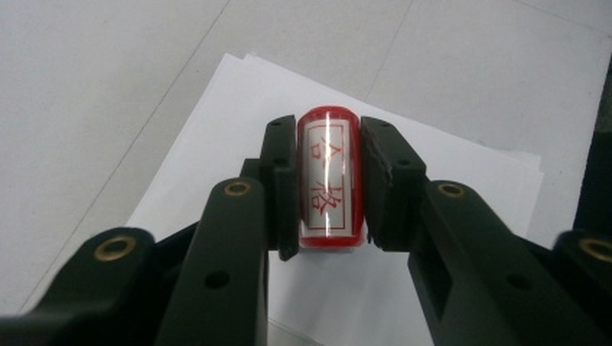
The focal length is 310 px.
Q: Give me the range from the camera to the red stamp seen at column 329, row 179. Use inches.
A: Somewhere near 4.0in.
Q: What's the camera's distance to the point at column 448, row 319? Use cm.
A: Looks like 6.5cm.
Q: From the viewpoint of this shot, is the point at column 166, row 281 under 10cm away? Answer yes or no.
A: yes
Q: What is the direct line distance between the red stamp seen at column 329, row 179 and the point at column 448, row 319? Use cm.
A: It comes to 5.1cm.
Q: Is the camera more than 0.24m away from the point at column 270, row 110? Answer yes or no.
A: no
